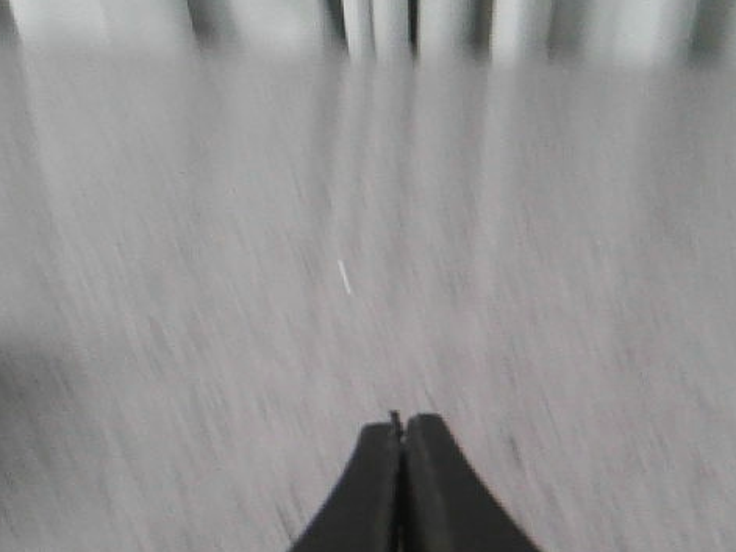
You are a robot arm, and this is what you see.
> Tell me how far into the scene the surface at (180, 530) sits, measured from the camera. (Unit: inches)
Depth: 7.8in.
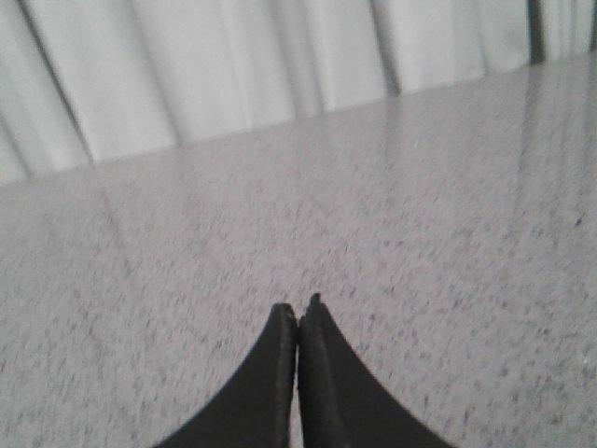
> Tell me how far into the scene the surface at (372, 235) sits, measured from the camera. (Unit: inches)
Depth: 12.1in.
